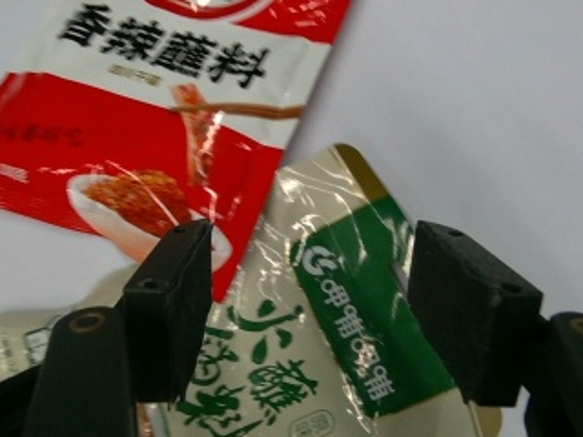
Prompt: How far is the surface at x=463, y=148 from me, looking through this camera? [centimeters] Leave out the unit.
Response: 17.5

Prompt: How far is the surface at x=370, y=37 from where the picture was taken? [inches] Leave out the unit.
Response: 7.6

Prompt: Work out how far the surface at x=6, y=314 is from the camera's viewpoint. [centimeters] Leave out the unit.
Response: 16.2

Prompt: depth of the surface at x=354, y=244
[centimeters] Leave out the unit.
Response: 15.8

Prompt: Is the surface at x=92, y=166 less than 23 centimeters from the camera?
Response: Yep.

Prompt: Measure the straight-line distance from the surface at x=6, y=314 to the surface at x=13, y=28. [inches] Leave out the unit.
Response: 6.2

